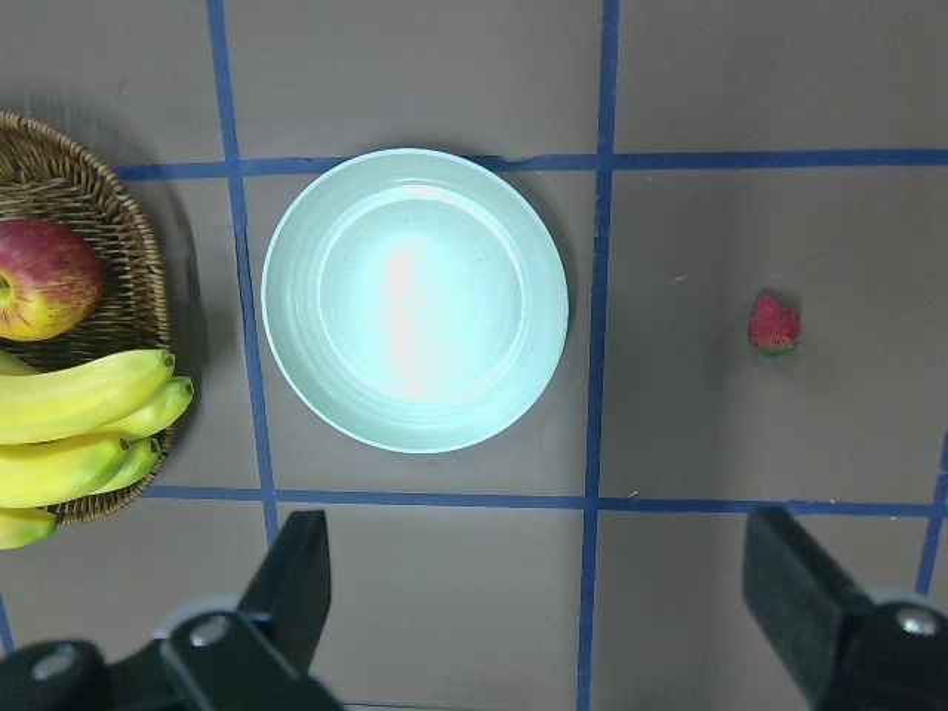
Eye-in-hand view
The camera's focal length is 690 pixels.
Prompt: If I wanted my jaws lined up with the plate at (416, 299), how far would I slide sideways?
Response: Left by 6.4 centimetres

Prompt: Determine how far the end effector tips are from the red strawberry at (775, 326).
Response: 31.8 centimetres

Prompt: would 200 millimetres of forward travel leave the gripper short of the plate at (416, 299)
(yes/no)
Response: Yes

